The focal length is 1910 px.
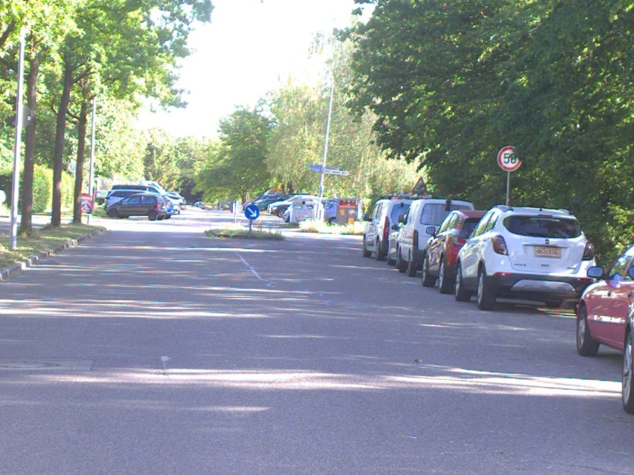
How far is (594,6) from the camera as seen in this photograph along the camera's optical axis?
1176 inches

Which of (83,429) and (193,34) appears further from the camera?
(193,34)

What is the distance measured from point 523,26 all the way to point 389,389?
96.1 feet

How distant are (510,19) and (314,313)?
65.1 ft

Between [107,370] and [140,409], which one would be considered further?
[107,370]

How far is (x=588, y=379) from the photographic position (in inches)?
710

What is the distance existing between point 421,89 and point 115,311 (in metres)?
27.9

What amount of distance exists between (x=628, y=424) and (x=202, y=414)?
3.23 metres

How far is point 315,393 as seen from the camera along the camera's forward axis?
15208 mm

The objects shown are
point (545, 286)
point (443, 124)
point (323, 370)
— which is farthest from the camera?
point (443, 124)

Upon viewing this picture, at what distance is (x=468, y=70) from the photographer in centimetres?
4936

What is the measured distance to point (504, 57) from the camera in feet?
160

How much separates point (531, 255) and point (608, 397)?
13.2 meters

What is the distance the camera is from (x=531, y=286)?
1151 inches

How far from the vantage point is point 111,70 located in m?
65.1

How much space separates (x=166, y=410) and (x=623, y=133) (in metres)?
23.0

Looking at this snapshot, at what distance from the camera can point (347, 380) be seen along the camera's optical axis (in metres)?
16.2

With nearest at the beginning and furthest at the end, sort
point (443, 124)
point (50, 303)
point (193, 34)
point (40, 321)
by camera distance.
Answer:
point (40, 321), point (50, 303), point (443, 124), point (193, 34)

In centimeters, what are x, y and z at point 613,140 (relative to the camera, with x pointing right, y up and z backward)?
(590, 192, -3819)

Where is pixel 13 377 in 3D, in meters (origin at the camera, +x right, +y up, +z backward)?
(-2.54, -1.17, -15.88)

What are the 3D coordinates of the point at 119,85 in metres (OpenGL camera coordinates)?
(-7.72, 5.89, -74.37)

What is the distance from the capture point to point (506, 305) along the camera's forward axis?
29.7m

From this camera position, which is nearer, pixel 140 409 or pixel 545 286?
pixel 140 409
